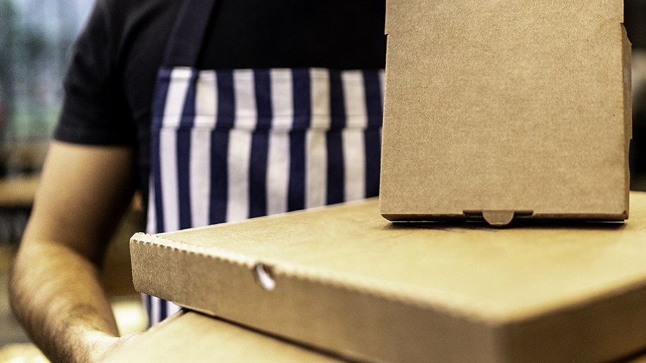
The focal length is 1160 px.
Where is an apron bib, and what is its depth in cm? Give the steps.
Pixel: (254, 131)
Endpoints: (154, 104), (377, 162)
Size in the image = √((377 - 154)² + (162 - 104)²) = 230 px
True size ≈ 23.8 cm
Distance from the camera = focal length × true size / size in the image = 1160 × 23.8 / 230 = 120.0 cm
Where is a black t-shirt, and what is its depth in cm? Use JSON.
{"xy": [236, 29], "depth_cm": 123.0}
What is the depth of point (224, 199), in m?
1.191
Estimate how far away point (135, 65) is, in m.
1.226
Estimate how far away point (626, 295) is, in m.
0.761
